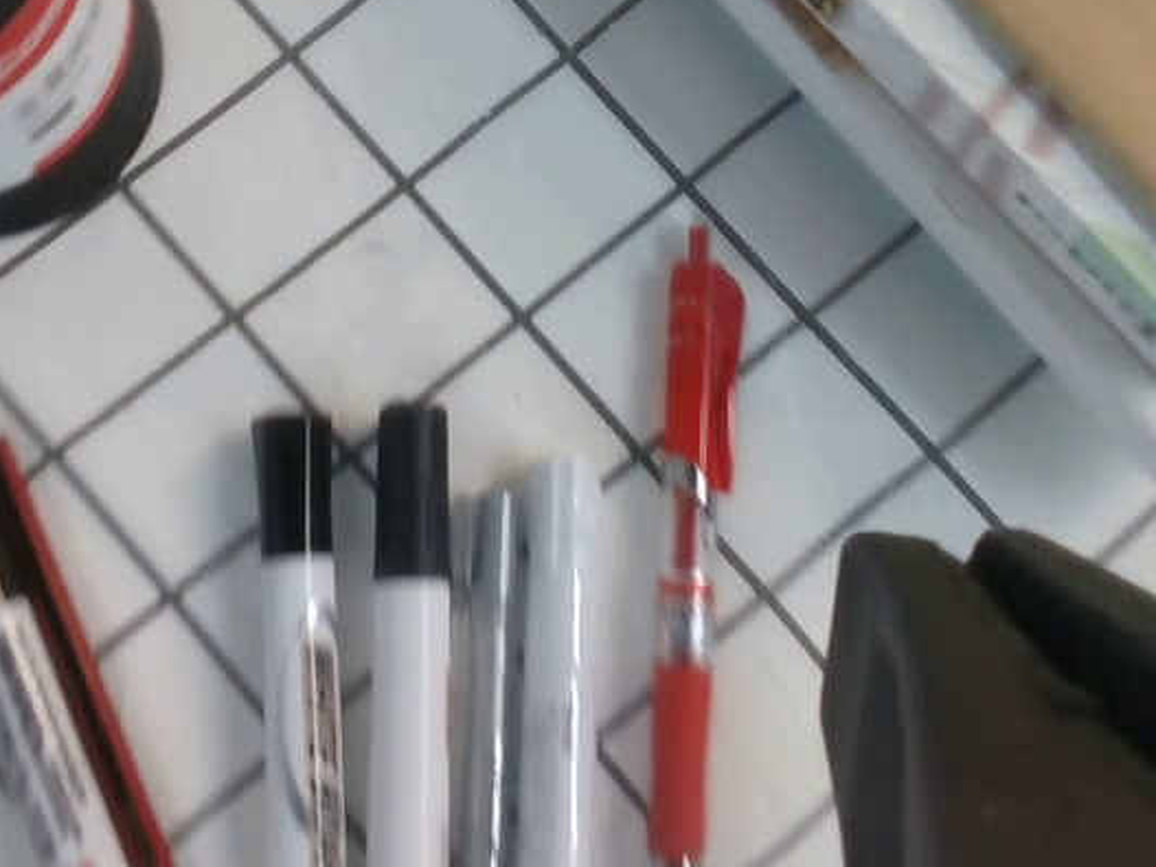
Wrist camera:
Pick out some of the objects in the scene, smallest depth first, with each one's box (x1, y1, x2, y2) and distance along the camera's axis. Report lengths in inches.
white pen: [366, 404, 450, 867], 9.9 in
white pen: [252, 415, 347, 867], 10.1 in
white pen: [515, 461, 601, 867], 10.5 in
red pen: [649, 226, 746, 867], 11.0 in

